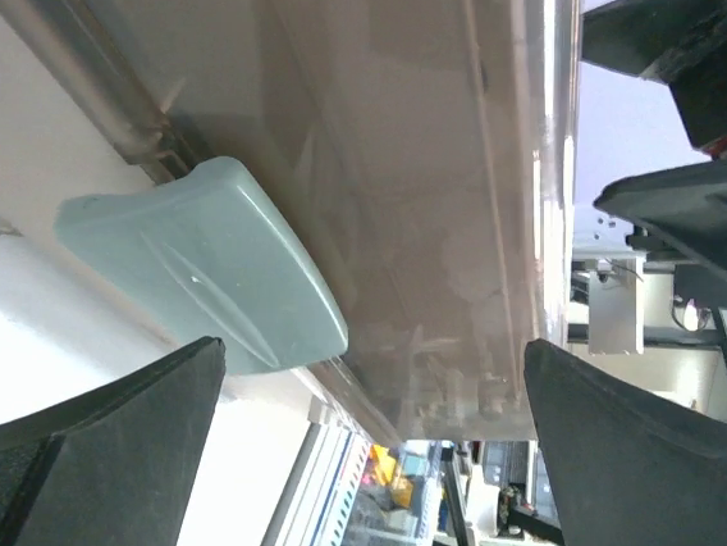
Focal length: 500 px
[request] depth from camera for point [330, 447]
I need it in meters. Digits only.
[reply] 0.492
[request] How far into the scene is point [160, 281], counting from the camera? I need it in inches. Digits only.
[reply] 5.7
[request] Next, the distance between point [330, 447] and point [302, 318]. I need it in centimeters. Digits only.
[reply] 37.1
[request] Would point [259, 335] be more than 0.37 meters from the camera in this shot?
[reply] no
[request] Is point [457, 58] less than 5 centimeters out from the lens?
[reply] no
